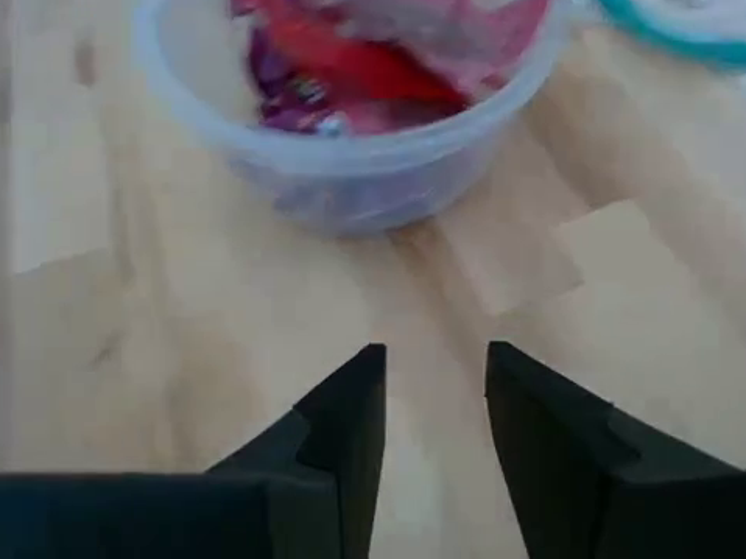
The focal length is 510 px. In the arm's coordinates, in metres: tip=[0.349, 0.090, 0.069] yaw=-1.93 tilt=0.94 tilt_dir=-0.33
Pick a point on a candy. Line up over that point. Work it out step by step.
Candy: at (380, 53)
Where the gripper would land: (432, 457)
Error right in the image ~ -0.016 m
Error up in the image ~ 0.135 m
Image right, in the arm's axes = (cos(yaw), sin(yaw)) = (cos(-1.93), sin(-1.93)) = (-0.352, -0.936)
Image up, in the arm's axes = (-sin(yaw), cos(yaw)) = (0.936, -0.352)
Move = error right * image right + error up * image up = -0.016 * (-0.352, -0.936) + 0.135 * (0.936, -0.352) = (0.132, -0.033) m
Goal = tip + move = (0.349, 0.090) + (0.132, -0.033) = (0.481, 0.057) m
Distance to move = sqrt(0.132**2 + (-0.033)**2) = 0.136 m
Already lined up (within 0.02 m)? 0.136 >= 0.02, so no
